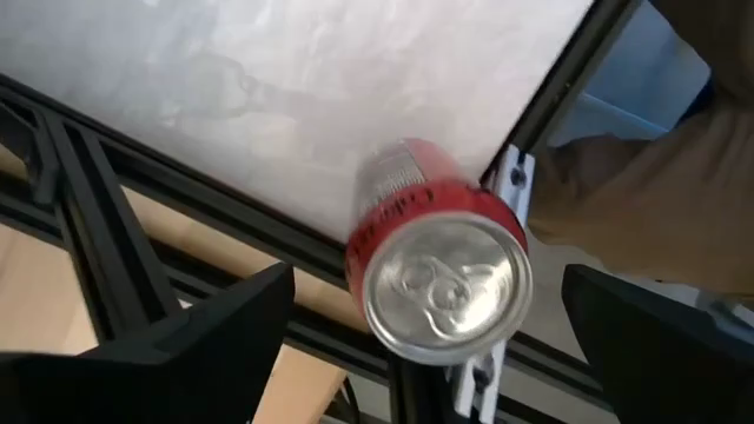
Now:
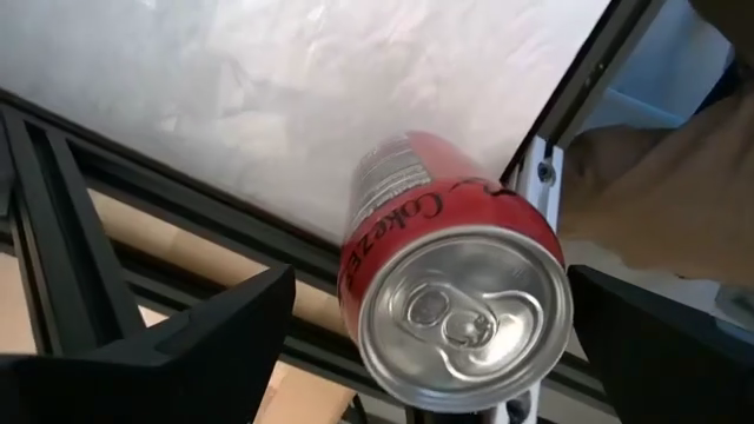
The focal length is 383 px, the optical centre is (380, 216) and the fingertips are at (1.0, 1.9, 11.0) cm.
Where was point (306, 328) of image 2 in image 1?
[305, 314]
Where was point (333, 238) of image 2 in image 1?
[333, 234]
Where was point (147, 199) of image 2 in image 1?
[168, 194]
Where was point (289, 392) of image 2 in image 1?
[288, 372]
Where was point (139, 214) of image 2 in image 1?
[160, 207]
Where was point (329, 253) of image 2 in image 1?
[330, 247]
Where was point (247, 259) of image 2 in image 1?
[260, 252]
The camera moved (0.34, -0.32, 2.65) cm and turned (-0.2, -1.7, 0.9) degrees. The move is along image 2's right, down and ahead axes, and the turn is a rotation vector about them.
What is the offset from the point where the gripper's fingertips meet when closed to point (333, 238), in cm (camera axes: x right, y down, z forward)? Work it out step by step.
In image 1: (333, 234)
Lens distortion: small, but the parallax is too slight for a reliable depth
Depth ≈ 22.3 cm
Right of the camera = (x − centre x) × depth / focal length = (333 − 380) × 22.3 / 383 = -2.7 cm
Down from the camera = (y − centre y) × depth / focal length = (238 − 216) × 22.3 / 383 = 1.3 cm
From the fingertips = (right, down, depth) − fingertips = (-2.7, 1.3, 22.3) − (1.0, 1.9, 11.0) = (-3.7, -0.6, 11.3) cm
Between the fingers? no
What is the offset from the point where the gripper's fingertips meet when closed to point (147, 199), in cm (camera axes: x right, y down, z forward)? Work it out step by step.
In image 1: (168, 194)
Lens distortion: small
Corrected for the turn = (168, 194) rotated by (0.2, 1.7, -0.9) degrees = (182, 196)
Parallax in x = 182 − 147 = 35 px
Pixels from centre = 182 − 380 = -198 px
Depth = (focal length × move right − pixels from centre × move ahead) / parallax = (383 × 0.34 − (-198) × 2.65) / 35 = (130.22 − (-524.7)) / 35 = 654.92 / 35 = 18.7 cm
Right of the camera = (x − centre x) × depth / focal length = (147 − 380) × 18.7 / 383 = -11.4 cm
Down from the camera = (y − centre y) × depth / focal length = (199 − 216) × 18.7 / 383 = -0.8 cm
From the fingertips = (right, down, depth) − fingertips = (-11.4, -0.8, 18.7) − (1.0, 1.9, 11.0) = (-12.4, -2.7, 7.7) cm
Between the fingers? no
